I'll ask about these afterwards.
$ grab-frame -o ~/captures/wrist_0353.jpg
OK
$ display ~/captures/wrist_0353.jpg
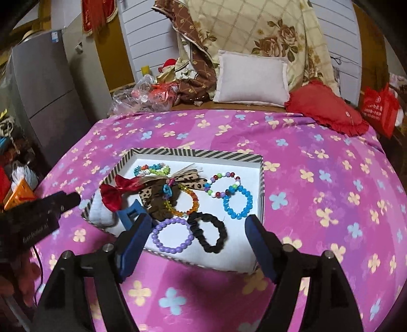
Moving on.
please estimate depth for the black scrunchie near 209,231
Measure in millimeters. 237
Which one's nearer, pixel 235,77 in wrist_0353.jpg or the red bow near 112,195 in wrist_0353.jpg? red bow near 112,195 in wrist_0353.jpg
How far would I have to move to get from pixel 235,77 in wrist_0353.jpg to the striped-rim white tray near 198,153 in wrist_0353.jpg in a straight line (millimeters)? 633
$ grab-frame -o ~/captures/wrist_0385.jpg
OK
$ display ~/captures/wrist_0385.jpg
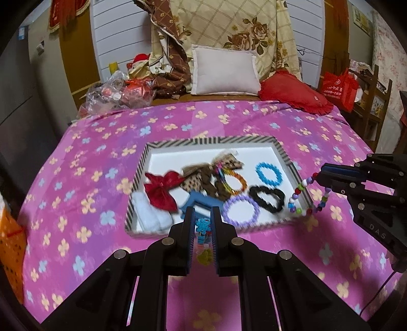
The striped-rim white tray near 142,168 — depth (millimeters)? 327
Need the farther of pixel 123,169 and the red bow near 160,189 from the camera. pixel 123,169
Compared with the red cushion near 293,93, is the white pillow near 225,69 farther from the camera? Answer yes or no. Yes.
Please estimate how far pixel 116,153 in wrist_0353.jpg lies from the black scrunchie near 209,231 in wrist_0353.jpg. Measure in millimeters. 410
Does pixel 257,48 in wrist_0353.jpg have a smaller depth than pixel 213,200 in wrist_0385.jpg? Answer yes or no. No.
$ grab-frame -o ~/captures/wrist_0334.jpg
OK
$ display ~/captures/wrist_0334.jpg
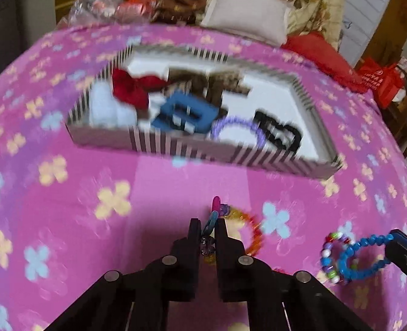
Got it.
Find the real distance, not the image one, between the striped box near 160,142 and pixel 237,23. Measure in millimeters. 787
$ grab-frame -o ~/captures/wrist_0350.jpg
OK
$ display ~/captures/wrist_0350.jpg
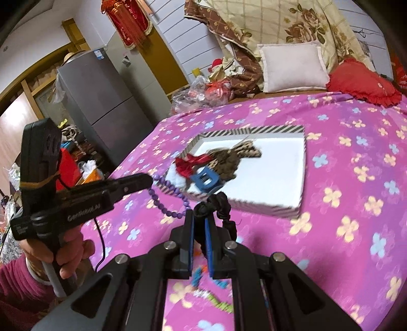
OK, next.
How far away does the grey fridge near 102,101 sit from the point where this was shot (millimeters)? 1118
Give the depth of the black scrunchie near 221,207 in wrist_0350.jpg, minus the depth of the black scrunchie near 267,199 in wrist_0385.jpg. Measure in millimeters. -153
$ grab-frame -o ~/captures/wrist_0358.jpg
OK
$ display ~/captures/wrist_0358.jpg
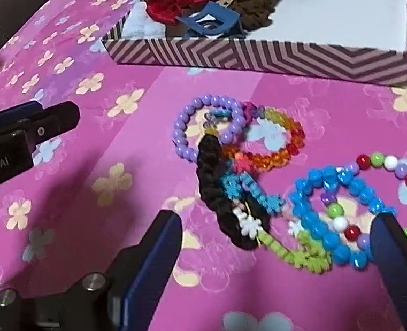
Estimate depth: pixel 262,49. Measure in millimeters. 255
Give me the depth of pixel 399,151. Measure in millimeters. 189
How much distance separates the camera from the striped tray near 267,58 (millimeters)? 261
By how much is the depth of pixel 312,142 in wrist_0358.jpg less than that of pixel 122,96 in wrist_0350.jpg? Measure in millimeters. 1051
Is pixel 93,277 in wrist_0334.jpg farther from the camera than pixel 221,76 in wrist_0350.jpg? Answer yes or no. No.
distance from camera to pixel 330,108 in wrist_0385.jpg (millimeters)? 571
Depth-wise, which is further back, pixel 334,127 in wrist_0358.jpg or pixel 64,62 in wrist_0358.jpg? pixel 64,62 in wrist_0358.jpg
